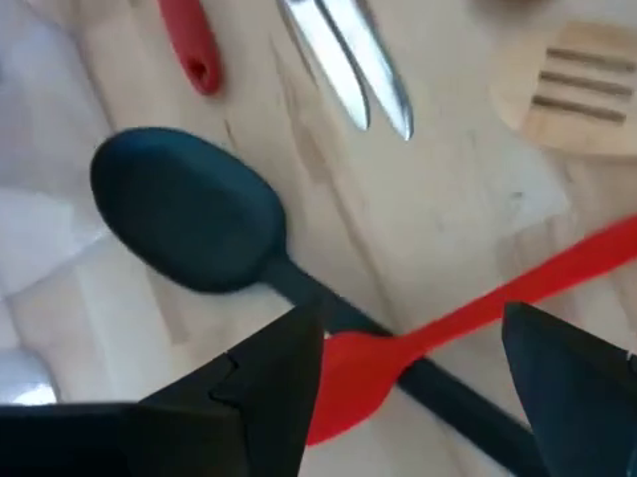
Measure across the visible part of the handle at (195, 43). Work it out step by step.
Actual size ~ 2.3 cm
Edge pixels: (175, 50), (214, 37)
Size in the image = sqrt((214 - 175)**2 + (50 - 37)**2) = 41 px
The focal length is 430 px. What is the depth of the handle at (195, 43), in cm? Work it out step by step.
Depth = focal length * actual size / size in the image = 430 * 2.3 / 41 = 24.1 cm
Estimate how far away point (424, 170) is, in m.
0.215
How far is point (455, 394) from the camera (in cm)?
20.2
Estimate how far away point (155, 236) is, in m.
0.222
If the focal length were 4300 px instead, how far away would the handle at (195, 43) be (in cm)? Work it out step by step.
Depth = focal length * actual size / size in the image = 4300 * 2.3 / 41 = 241.2 cm
